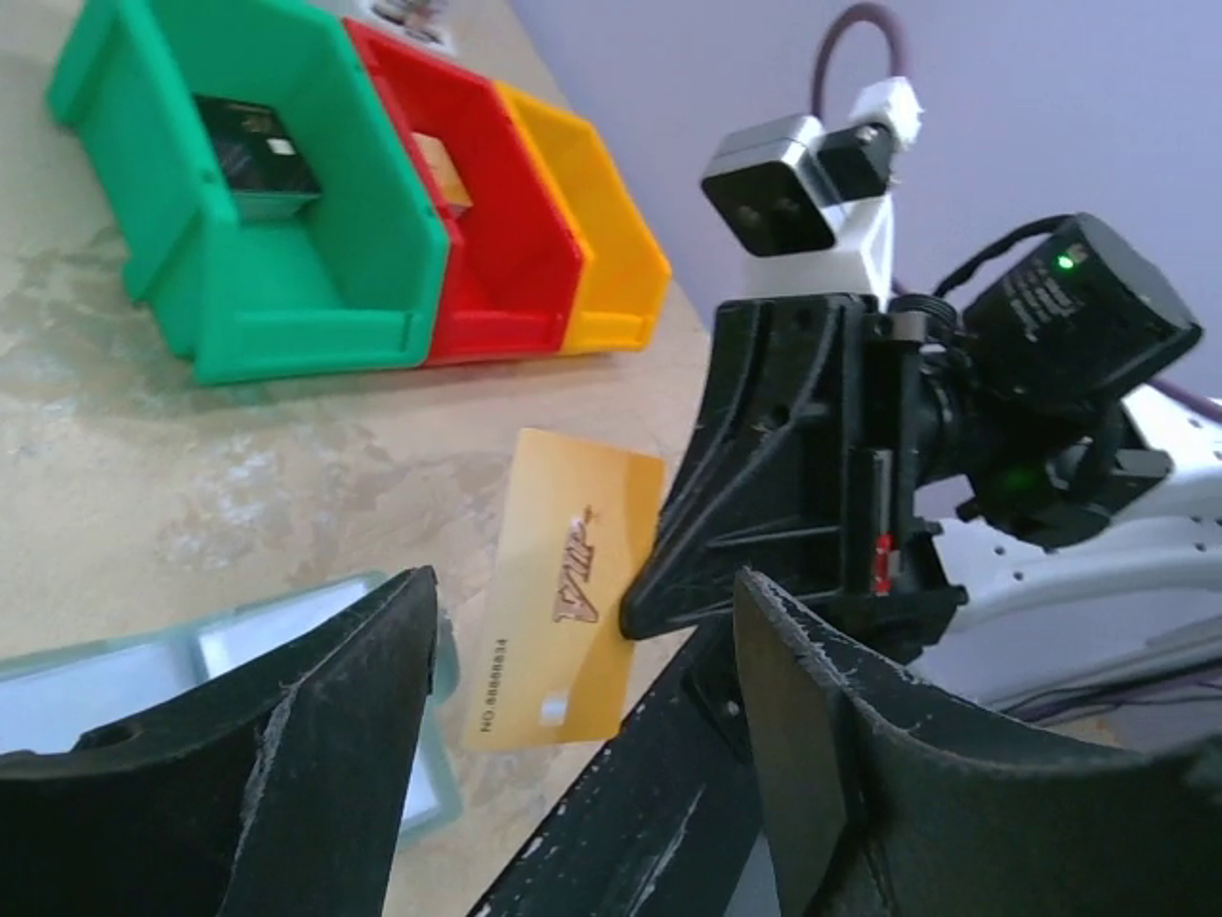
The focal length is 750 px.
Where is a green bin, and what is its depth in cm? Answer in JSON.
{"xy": [333, 287], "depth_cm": 39.9}
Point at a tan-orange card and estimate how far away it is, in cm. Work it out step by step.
Pixel: (548, 679)
Edge pixels: (538, 743), (592, 442)
Apparent size = sqrt((592 - 538)^2 + (743 - 442)^2) = 306 px
Physical size: about 8.4 cm
Distance from the camera = focal length * physical size / apparent size = 750 * 8.4 / 306 = 20.6 cm
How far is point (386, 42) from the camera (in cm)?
39.9
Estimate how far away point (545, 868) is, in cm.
33.7
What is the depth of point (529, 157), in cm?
47.7
